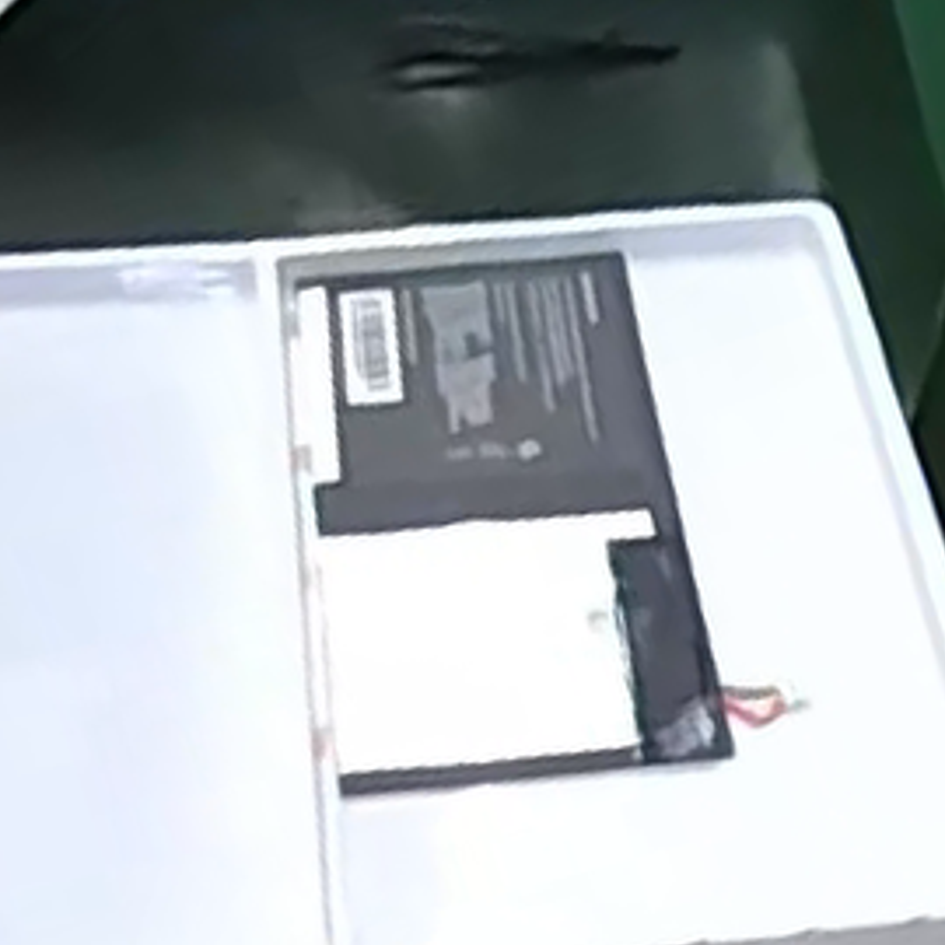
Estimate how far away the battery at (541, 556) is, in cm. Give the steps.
Edge pixels: (514, 261), (564, 777)
Real size ≈ 13.3 cm
Apparent size = √((564 - 514)² + (777 - 261)²) = 518 px
Focal length ≈ 2180 px
Depth = focal length · real size / apparent size = 2180 · 13.3 / 518 = 56.0 cm
